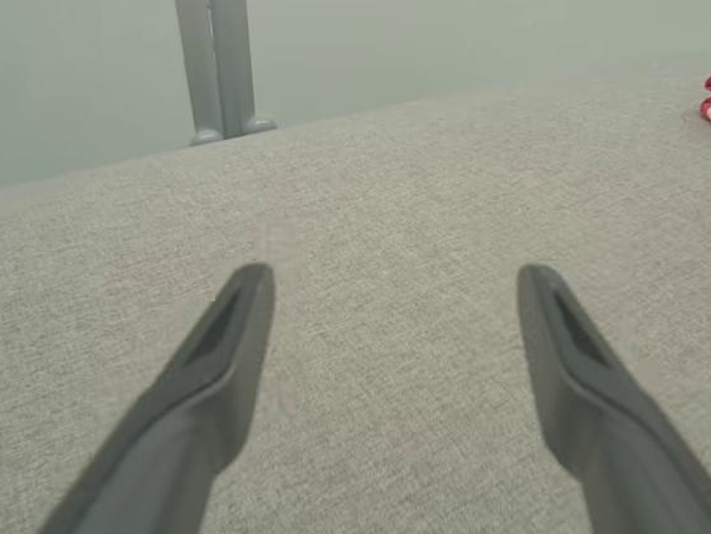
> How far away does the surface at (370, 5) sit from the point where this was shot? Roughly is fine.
About 71 cm.
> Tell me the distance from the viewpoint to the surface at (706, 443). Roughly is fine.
Around 20 cm.
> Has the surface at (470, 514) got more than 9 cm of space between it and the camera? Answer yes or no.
yes
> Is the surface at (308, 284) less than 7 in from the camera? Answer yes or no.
no
